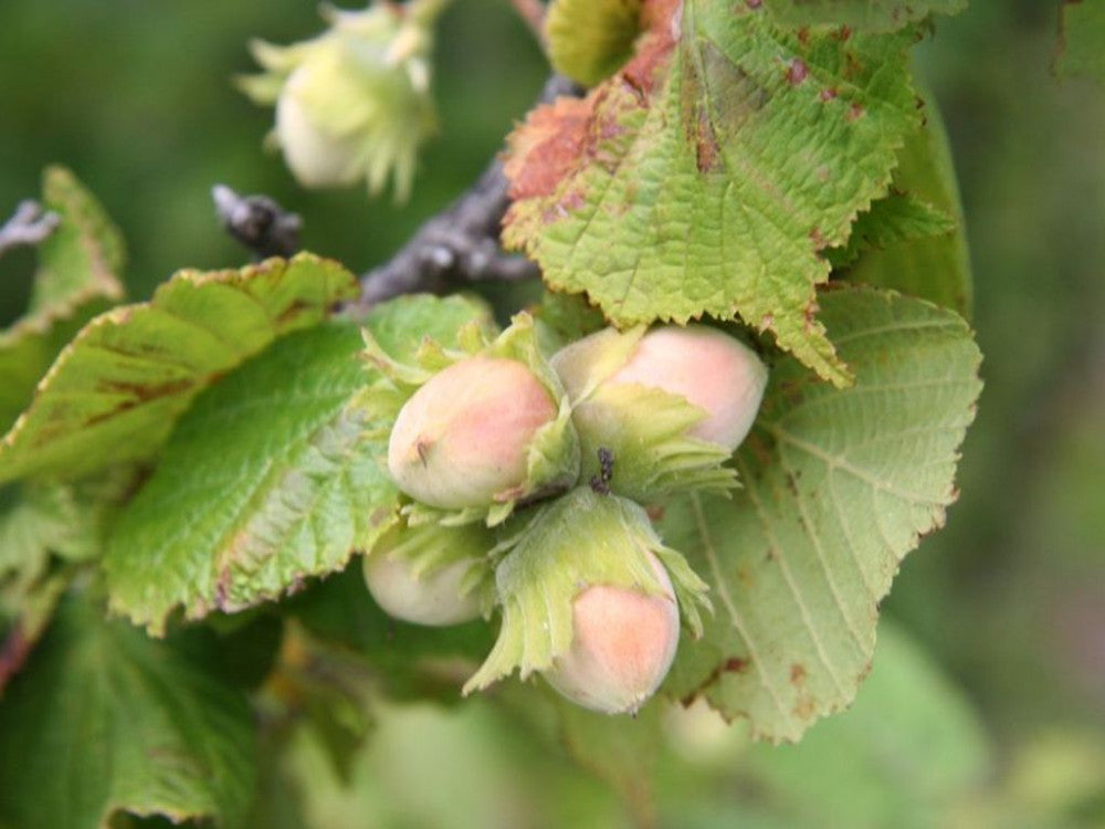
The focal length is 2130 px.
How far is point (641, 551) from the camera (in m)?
0.215
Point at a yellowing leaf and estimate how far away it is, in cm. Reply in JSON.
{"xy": [270, 475], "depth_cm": 24.3}
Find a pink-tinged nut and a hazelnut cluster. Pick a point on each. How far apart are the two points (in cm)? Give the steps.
Pink-tinged nut: pixel (467, 432), depth ≈ 20.9 cm
Hazelnut cluster: pixel (560, 511), depth ≈ 21.9 cm
Difference across the image ≈ 1.2 cm
Depth difference = 21.9 - 20.9 = 1.0 cm
Straight-line distance = sqrt(difference across the image^2 + depth difference^2) = sqrt(1.2^2 + 1.0^2) = 1.6 cm
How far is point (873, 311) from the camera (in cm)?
23.0
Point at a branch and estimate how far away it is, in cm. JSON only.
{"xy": [459, 237], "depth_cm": 27.4}
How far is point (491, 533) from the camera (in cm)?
22.3
